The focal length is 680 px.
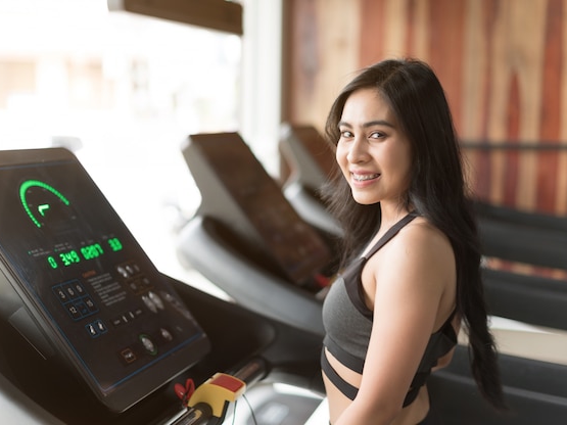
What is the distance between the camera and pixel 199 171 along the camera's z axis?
2467mm

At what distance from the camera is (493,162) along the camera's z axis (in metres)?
4.62

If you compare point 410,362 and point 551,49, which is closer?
point 410,362

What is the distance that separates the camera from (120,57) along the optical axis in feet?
10.4

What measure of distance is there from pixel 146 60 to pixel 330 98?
5.48ft

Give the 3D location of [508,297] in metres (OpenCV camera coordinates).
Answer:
(0.82, 0.31, 2.50)

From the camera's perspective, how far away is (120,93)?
3179mm

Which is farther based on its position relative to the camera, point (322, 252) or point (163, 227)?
point (163, 227)

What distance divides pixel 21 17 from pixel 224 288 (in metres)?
1.25

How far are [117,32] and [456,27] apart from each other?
2.42 m

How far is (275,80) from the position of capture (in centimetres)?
475

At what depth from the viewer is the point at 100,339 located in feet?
4.40

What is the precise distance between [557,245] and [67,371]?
9.19ft

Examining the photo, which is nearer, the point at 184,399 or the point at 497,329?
the point at 184,399

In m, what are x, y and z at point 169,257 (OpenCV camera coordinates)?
(-0.73, 0.29, 4.34)

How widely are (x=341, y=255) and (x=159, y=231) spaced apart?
8.33ft

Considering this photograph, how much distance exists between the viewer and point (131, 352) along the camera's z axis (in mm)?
1389

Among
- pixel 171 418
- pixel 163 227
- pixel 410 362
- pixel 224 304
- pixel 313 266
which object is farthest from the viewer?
pixel 163 227

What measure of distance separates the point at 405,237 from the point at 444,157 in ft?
0.62

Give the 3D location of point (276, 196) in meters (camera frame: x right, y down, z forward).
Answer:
(-0.03, -0.06, 2.77)

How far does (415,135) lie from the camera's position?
1.29m

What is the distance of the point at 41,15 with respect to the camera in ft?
8.44

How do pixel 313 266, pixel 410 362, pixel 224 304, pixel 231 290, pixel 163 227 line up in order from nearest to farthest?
pixel 410 362 → pixel 224 304 → pixel 231 290 → pixel 313 266 → pixel 163 227
